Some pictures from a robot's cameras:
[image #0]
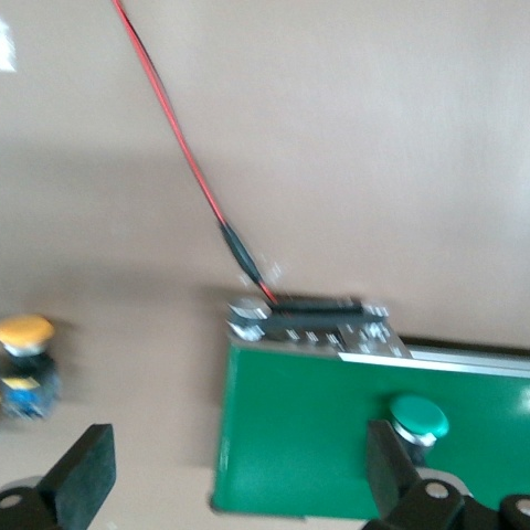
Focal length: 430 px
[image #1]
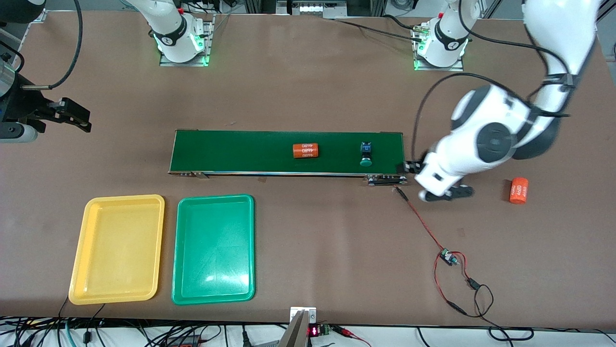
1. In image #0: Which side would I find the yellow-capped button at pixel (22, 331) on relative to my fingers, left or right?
left
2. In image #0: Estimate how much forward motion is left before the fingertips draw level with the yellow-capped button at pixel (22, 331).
0.173 m
